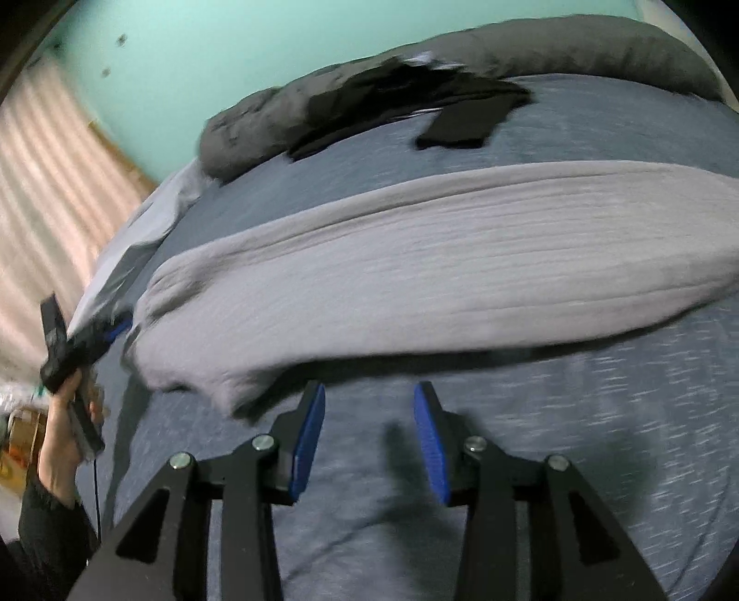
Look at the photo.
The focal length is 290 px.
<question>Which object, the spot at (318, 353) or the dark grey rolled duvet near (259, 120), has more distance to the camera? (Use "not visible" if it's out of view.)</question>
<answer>the dark grey rolled duvet near (259, 120)</answer>
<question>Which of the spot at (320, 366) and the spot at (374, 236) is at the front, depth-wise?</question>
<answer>the spot at (320, 366)</answer>
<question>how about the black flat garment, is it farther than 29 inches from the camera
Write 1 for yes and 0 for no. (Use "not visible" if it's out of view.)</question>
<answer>0</answer>
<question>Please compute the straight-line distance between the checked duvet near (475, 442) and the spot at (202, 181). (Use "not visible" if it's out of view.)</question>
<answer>not visible</answer>
